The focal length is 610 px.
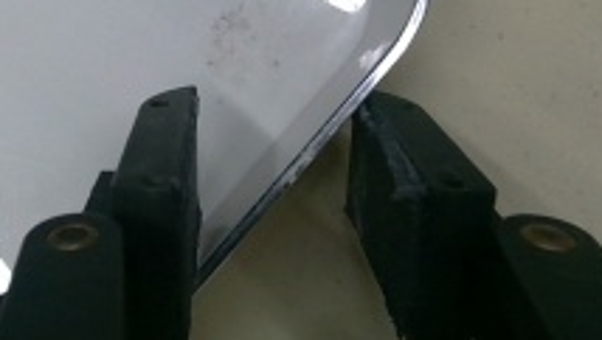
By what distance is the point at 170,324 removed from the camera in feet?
0.238

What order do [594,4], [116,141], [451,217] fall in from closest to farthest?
[451,217]
[116,141]
[594,4]

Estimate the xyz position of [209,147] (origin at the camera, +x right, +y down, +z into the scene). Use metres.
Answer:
(-0.015, -0.004, 0.096)

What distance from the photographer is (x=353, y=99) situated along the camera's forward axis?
88mm

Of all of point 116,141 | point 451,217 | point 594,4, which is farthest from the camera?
point 594,4

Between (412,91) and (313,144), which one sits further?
(412,91)

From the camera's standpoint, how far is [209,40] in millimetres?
99

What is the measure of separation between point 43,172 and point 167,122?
0.086 feet

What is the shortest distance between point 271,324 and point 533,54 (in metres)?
0.067

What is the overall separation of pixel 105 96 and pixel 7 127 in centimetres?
1.7

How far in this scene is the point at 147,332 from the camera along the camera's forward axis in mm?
73

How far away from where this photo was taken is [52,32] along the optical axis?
0.101m

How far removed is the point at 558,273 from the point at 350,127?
0.039 m

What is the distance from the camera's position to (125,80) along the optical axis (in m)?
0.098

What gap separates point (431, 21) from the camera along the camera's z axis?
11.5 cm

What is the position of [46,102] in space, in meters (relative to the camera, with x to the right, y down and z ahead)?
(-0.042, -0.011, 0.097)

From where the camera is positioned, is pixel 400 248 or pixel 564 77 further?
pixel 564 77

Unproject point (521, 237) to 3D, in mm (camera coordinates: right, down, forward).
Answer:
(24, 7, 71)

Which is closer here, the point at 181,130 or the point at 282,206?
the point at 181,130

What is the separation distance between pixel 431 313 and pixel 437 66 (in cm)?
5.5

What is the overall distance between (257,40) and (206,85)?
11 millimetres

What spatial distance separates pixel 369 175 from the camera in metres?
0.084

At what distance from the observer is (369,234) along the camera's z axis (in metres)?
0.085
